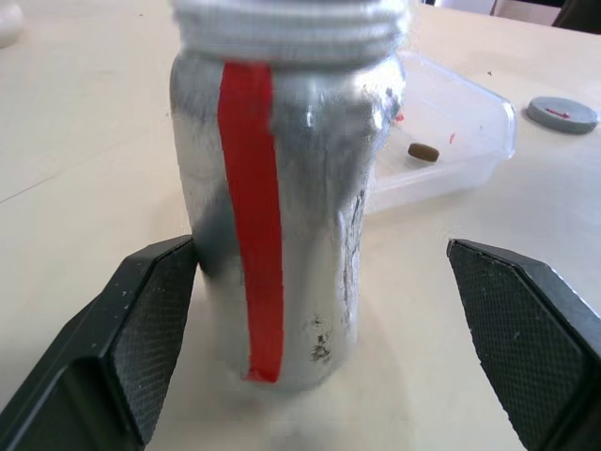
Question: How far off is the spot at (x=277, y=407) from whoever took this picture?
(A) 26.5 inches
(B) 7.9 inches
(C) 4.3 inches
(D) 14.4 inches
Answer: (C) 4.3 inches

Question: Give the depth of the spot at (x=254, y=329) relative to the camera.
(A) 1.7 inches
(B) 3.7 inches
Answer: (B) 3.7 inches

Question: Please determine how far apart the spot at (x=331, y=326) and the spot at (x=254, y=329) are.
(A) 0.8 inches
(B) 3.2 inches
(C) 1.6 inches
Answer: (A) 0.8 inches

Question: Can you tell how far the spot at (x=246, y=193) is from the camera?
(A) 4.8 inches
(B) 1.6 inches
(C) 2.7 inches
(D) 8.5 inches
Answer: (C) 2.7 inches

